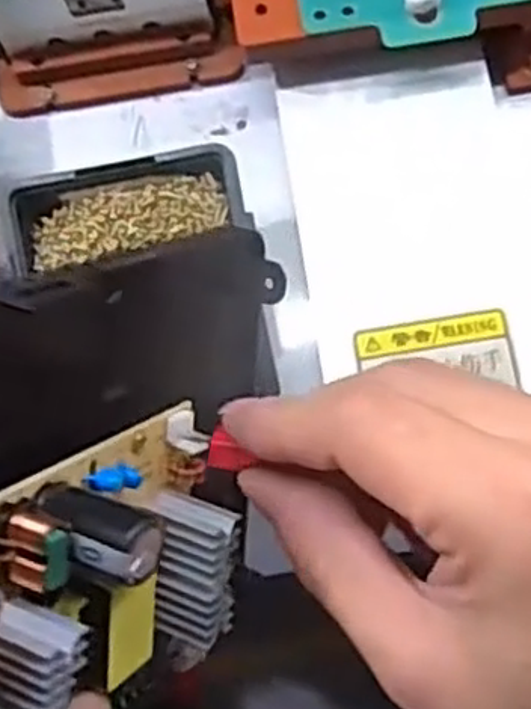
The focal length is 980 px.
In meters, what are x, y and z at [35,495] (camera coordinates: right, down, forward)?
(-0.050, 0.031, 0.219)

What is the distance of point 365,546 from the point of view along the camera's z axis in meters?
0.230

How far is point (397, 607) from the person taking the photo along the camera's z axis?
0.724ft

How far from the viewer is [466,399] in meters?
0.214

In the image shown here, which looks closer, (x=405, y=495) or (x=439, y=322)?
(x=405, y=495)

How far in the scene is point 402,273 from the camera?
526 mm

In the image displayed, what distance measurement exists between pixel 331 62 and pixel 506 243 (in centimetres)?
13.9

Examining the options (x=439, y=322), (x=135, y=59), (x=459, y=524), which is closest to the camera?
(x=459, y=524)

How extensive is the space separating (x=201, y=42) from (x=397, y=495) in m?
0.432

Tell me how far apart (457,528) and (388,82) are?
1.301ft

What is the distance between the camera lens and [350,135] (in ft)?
1.776

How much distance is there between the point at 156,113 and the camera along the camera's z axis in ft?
1.909

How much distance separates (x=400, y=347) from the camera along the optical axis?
1.659 ft

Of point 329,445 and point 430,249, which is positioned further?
point 430,249

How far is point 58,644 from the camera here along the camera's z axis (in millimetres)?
200

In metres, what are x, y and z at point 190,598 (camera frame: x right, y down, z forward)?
(-0.019, 0.061, 0.250)

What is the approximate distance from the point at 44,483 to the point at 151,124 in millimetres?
393

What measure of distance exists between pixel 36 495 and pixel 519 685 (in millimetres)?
110

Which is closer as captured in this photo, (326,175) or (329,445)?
(329,445)

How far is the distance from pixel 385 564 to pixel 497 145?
1.229ft

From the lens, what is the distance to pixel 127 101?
58.5cm

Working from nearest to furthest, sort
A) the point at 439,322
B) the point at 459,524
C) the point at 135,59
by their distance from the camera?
the point at 459,524
the point at 439,322
the point at 135,59

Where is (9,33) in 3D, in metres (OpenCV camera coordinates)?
(-0.143, -0.180, 0.558)
